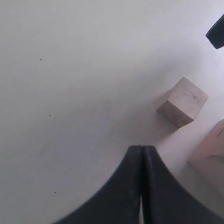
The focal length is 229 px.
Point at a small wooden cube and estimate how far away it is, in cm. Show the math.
Location: (182, 108)
Opposite edges: (168, 121), (196, 86)
Span in pixels = √((196 − 168)² + (121 − 86)²) = 45 px
True span ≈ 5.6 cm
Depth = focal length × true span / span in pixels = 229 × 5.6 / 45 = 28.5 cm
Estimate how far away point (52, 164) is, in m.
0.237
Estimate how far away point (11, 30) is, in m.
0.276
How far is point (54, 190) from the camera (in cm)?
23.0
